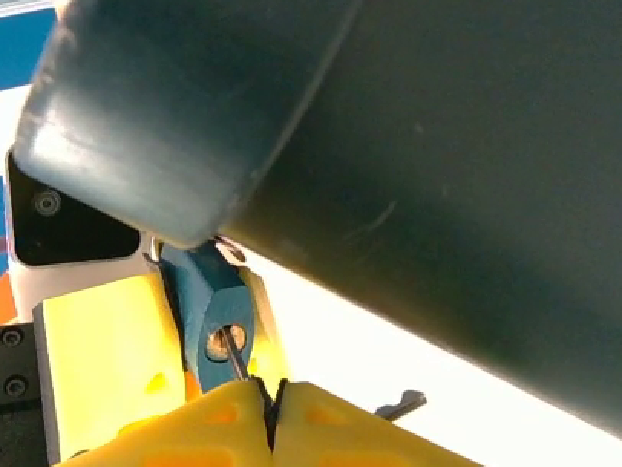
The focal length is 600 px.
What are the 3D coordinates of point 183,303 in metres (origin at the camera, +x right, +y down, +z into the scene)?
(-0.025, 0.013, 0.115)

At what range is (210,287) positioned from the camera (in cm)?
10.9

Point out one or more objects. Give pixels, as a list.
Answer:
- dark box (469, 62)

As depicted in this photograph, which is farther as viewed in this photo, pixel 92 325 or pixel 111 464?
pixel 92 325

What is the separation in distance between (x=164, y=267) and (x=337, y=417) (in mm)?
54

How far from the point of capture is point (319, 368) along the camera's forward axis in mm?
547

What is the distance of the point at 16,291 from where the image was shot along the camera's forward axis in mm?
190

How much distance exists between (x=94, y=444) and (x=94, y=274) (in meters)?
0.09

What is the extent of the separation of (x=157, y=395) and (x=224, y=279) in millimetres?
27

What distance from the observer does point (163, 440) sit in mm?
73

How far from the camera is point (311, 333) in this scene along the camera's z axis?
53.3cm

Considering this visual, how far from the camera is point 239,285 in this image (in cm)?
11.3

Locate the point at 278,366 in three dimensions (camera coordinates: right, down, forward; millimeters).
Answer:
(-7, 29, 131)

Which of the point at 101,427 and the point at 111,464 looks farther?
the point at 101,427

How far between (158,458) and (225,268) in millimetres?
49

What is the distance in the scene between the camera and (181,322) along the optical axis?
0.12 metres

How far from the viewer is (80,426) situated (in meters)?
0.11
